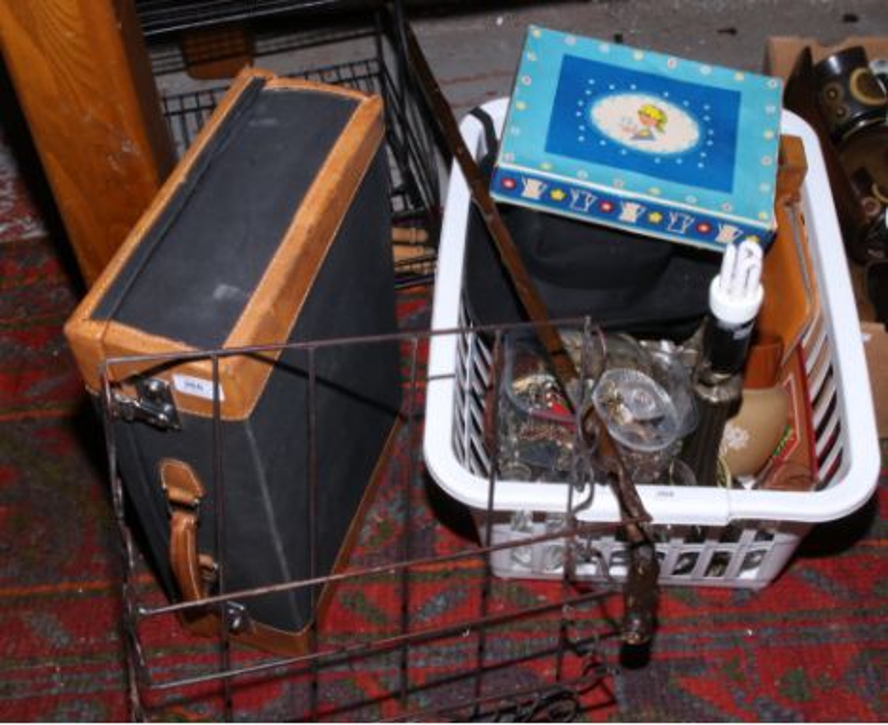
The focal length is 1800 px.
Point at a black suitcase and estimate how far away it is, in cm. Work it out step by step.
Pixel: (277, 407)
Edges: (238, 634), (277, 82)
Apparent span = √((277 - 238)² + (634 - 82)²) = 553 px
Actual span ≈ 48.9 cm
Depth = focal length · actual span / apparent span = 1800 · 48.9 / 553 = 159.2 cm
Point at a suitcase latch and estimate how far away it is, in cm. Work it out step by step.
Pixel: (148, 405)
Edges: (114, 393), (177, 412)
Apparent span = √((177 - 114)² + (412 - 393)²) = 66 px
Actual span ≈ 5.5 cm
Depth = focal length · actual span / apparent span = 1800 · 5.5 / 66 = 150.0 cm
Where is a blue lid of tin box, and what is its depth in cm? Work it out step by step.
Pixel: (640, 141)
Edges: (511, 111), (773, 171)
Apparent span = √((773 - 511)² + (171 - 111)²) = 269 px
Actual span ≈ 26.1 cm
Depth = focal length · actual span / apparent span = 1800 · 26.1 / 269 = 174.6 cm
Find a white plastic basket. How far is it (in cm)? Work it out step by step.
Pixel: (678, 513)
Edges: (427, 426), (875, 437)
Apparent span = √((875 - 427)² + (437 - 426)²) = 448 px
Actual span ≈ 43.4 cm
Depth = focal length · actual span / apparent span = 1800 · 43.4 / 448 = 174.4 cm
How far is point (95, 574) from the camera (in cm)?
192.0
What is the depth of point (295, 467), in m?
1.64
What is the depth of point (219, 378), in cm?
145.8
